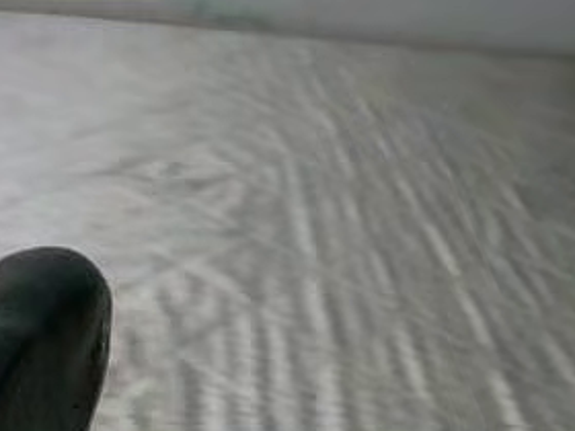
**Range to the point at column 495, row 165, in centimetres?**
106.9 cm.

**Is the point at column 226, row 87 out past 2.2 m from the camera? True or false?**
False.

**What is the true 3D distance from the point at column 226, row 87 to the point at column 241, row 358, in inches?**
22.9 in.

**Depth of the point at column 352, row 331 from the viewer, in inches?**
29.1 in.

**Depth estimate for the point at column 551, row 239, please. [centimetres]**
92.2 cm.

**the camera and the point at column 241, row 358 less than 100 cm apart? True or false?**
True.

